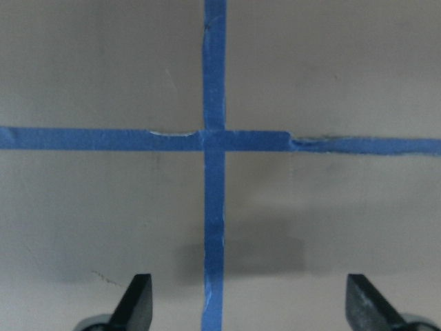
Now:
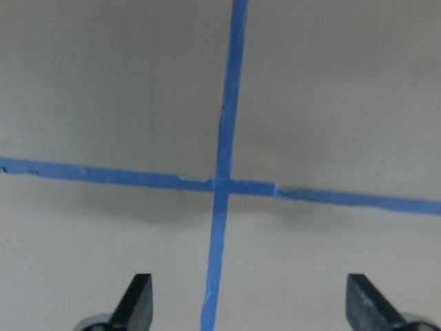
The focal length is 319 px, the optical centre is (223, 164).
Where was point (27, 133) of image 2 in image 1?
out of view
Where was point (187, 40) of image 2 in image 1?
out of view
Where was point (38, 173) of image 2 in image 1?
out of view
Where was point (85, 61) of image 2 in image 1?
out of view
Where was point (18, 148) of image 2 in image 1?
out of view
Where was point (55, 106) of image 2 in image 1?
out of view
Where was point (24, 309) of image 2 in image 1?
out of view
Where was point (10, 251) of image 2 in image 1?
out of view
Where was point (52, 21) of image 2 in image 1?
out of view
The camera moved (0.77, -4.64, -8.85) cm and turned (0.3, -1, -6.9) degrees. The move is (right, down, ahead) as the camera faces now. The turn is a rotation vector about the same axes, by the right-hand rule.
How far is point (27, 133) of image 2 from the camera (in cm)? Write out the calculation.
In image 1: out of view, so can't triangulate
Depth ~ 22.7 cm
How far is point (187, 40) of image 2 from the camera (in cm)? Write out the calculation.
In image 1: out of view, so can't triangulate
Depth ~ 21.9 cm
